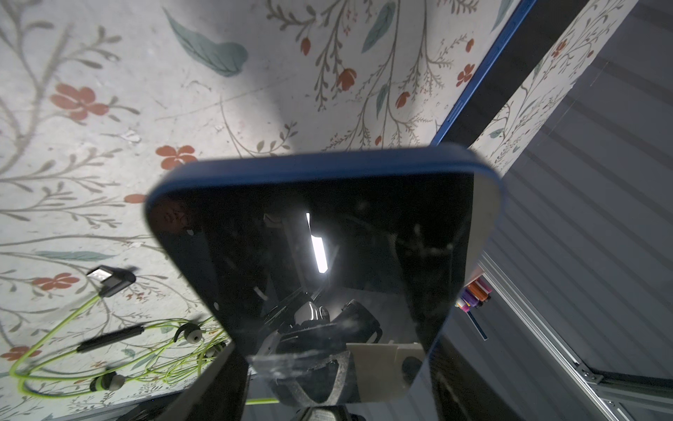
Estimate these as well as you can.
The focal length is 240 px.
Prompt: What distance is the point at (218, 150) from the camera at?
Response: Looks like 0.12 meters.

Prompt: What depth does the camera see the point at (280, 98) at?
Response: I'd say 0.12 meters.

Prompt: Hey, which is nearer the camera, the point at (76, 244) or the point at (440, 125)?
Response: The point at (76, 244) sits closer.

Prompt: Which one is more distant from the lens: the point at (362, 79) or the point at (247, 366)?
Response: I think the point at (362, 79).

Prompt: Please report the distance between the lens and the point at (189, 154).
Response: About 0.11 meters.

